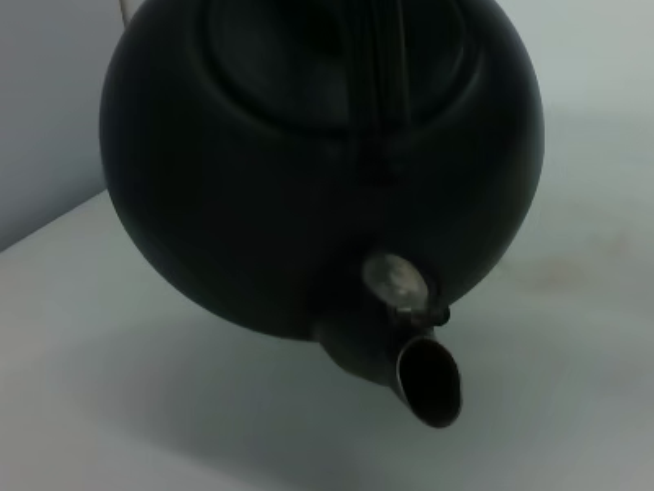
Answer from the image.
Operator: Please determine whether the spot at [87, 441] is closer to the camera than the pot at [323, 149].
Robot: no
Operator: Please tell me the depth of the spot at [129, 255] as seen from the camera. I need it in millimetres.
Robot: about 430 mm
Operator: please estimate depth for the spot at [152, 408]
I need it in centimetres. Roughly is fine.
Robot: about 34 cm
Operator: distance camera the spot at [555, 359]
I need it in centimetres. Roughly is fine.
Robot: about 34 cm
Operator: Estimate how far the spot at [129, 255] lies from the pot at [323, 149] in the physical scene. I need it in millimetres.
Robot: about 223 mm
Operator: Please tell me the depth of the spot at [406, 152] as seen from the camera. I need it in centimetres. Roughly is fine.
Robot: about 23 cm
